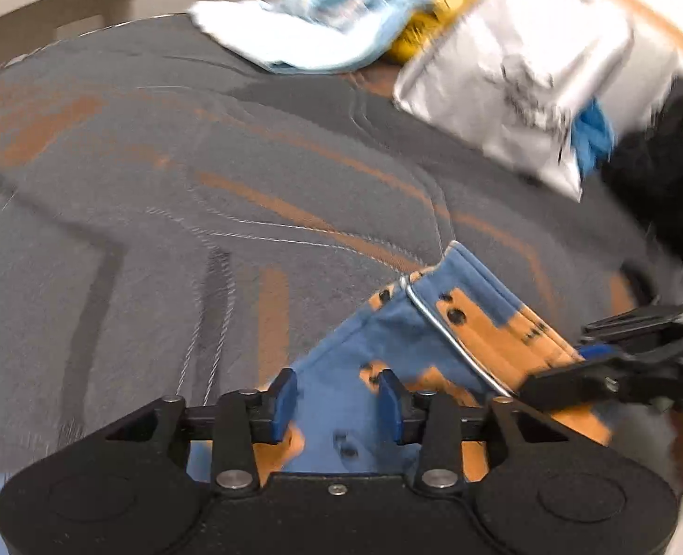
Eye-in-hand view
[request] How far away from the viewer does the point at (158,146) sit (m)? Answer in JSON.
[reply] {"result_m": 0.299}
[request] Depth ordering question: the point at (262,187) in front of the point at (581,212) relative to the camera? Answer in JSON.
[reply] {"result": true}
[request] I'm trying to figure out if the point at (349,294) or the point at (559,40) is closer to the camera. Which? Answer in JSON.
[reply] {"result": "point at (349,294)"}
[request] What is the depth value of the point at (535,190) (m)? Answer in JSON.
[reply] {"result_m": 0.436}
